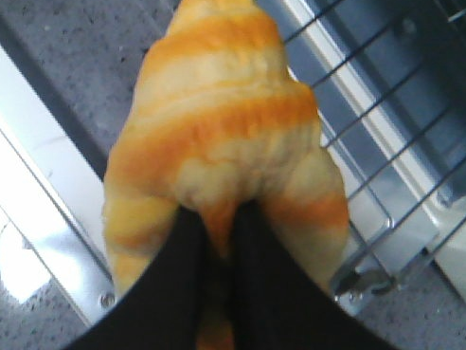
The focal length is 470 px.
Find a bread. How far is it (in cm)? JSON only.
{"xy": [221, 134], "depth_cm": 11.8}
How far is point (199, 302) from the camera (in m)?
0.075
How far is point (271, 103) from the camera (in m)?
0.126
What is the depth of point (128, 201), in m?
0.123
